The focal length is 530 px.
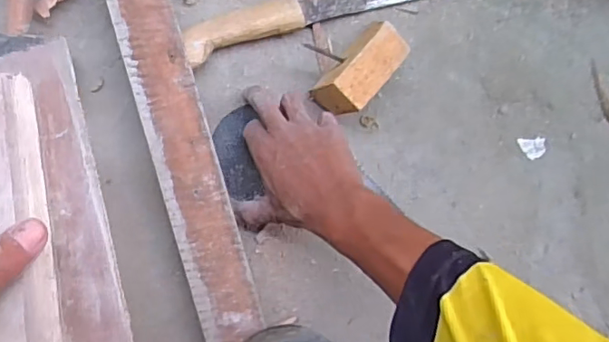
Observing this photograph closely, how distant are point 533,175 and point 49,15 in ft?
1.774

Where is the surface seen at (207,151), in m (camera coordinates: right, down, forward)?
(-0.091, -0.018, 0.472)

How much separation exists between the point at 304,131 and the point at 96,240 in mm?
231

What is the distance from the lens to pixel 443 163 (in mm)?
606

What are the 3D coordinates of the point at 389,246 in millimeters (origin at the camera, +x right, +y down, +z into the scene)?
(54, 52, 381)

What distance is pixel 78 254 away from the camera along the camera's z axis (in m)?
0.291

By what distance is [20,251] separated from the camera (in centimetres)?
24.4

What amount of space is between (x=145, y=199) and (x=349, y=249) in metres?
0.221

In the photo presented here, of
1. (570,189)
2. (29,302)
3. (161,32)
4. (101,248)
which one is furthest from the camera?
(570,189)

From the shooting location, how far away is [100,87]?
0.491 metres

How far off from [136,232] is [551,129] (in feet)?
1.534

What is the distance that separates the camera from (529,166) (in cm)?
63.6

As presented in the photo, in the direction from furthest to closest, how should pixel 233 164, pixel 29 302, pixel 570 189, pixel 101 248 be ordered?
pixel 570 189 > pixel 233 164 > pixel 101 248 > pixel 29 302

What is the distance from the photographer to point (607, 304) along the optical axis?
668mm

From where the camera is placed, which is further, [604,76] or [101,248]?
[604,76]

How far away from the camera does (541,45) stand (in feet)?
2.089

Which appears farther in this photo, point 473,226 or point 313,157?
point 473,226

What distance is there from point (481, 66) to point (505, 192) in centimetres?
13.9

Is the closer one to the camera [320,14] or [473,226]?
[320,14]

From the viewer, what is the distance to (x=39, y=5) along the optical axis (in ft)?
1.503

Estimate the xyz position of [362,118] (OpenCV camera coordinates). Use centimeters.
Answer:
(5.6, -5.6, 58.2)

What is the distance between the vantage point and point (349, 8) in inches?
22.34

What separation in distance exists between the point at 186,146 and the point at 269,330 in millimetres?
184
